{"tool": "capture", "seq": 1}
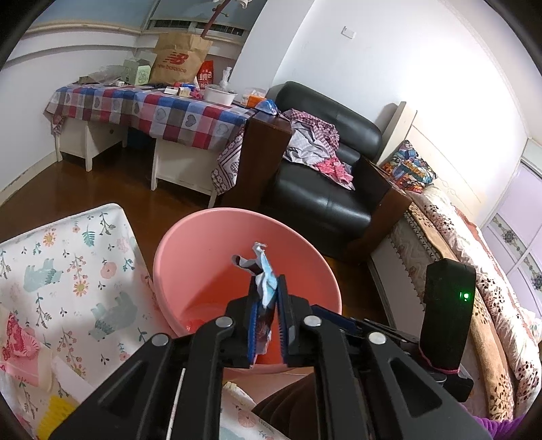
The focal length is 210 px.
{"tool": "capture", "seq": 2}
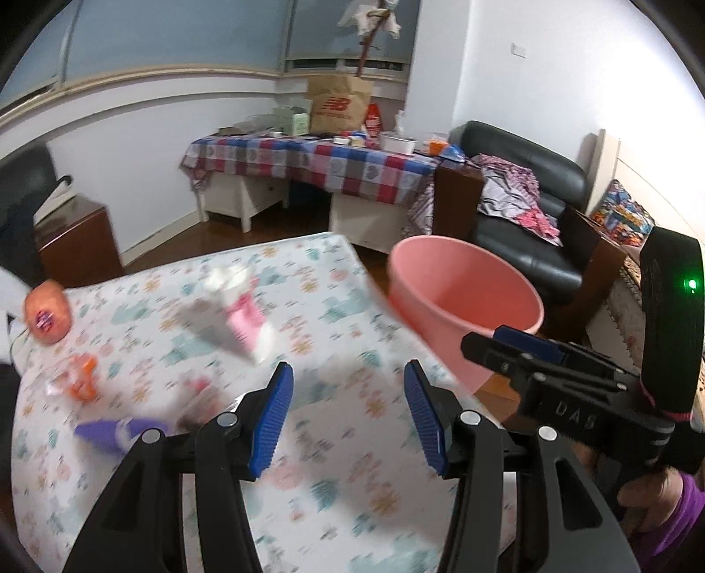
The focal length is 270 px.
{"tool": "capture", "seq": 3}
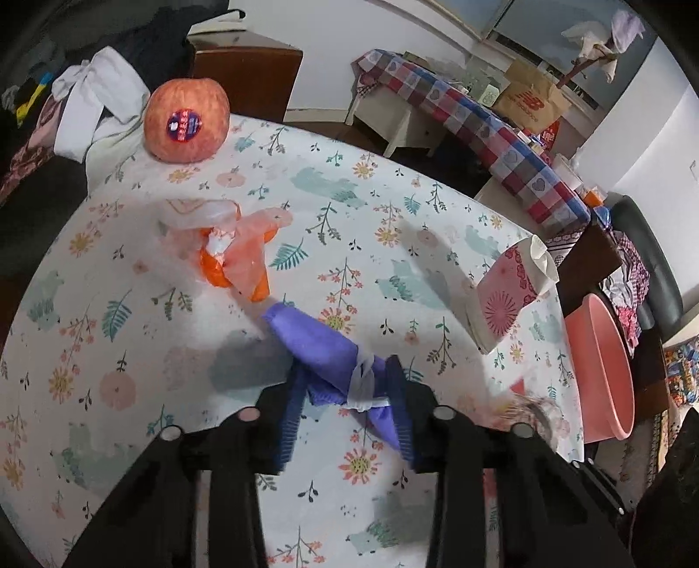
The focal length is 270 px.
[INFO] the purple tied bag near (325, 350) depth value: 11.4 centimetres
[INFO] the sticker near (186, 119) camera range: 13.8 centimetres
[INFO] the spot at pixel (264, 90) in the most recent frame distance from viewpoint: 33.0 centimetres
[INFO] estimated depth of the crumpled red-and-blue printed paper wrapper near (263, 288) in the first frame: 10.2 centimetres
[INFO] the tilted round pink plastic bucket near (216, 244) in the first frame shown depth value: 31.1 centimetres
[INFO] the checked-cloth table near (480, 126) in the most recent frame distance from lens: 83.0 centimetres
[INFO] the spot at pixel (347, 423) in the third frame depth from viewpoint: 13.3 centimetres
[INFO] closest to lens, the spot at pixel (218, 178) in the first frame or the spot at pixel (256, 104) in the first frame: the spot at pixel (218, 178) in the first frame
